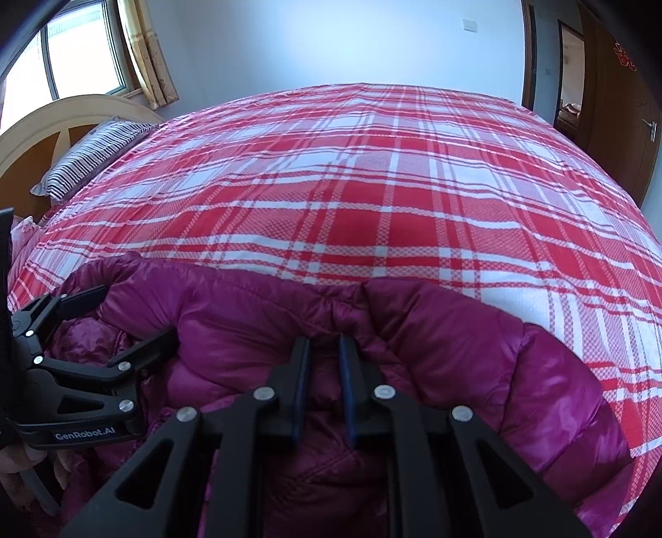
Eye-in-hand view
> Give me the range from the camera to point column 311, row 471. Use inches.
3.0 inches
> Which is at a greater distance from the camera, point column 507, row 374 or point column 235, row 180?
Point column 235, row 180
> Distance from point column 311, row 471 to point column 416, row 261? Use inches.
4.8 inches
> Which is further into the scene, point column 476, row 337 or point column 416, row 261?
Point column 416, row 261
